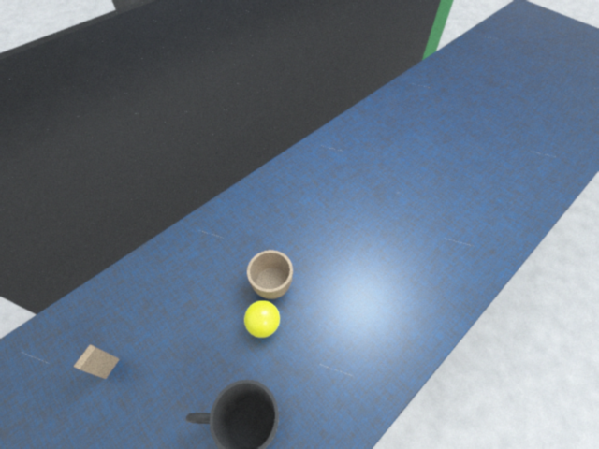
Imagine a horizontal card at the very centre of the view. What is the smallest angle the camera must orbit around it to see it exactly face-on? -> Around 33°
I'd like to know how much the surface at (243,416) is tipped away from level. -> Around 0°
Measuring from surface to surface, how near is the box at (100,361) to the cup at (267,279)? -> Around 234 millimetres
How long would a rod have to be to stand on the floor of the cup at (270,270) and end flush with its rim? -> Around 48 millimetres
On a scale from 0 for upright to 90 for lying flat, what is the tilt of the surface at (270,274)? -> Around 90°
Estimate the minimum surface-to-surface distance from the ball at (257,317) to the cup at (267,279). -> Around 9 millimetres
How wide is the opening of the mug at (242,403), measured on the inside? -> Around 77 millimetres
